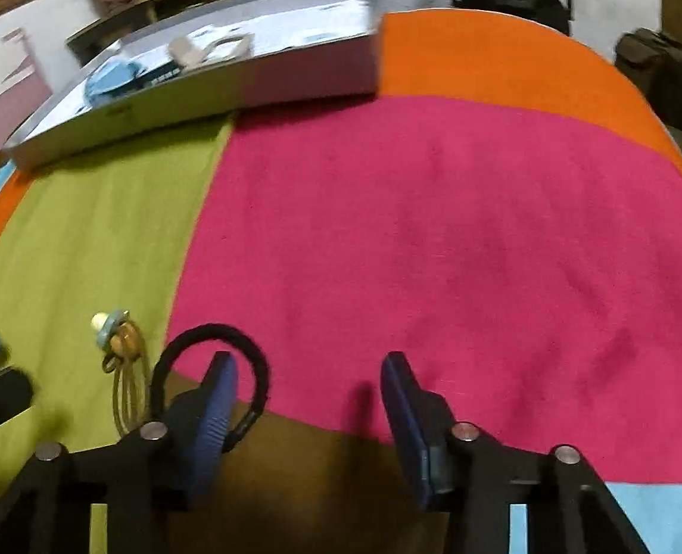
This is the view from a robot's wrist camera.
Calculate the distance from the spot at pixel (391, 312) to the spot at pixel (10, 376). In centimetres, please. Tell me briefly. About 15.1 centimetres apart.
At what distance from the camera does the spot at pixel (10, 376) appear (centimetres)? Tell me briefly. The depth is 8.6 centimetres.
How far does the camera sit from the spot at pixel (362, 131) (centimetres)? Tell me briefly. Around 17.4 centimetres.
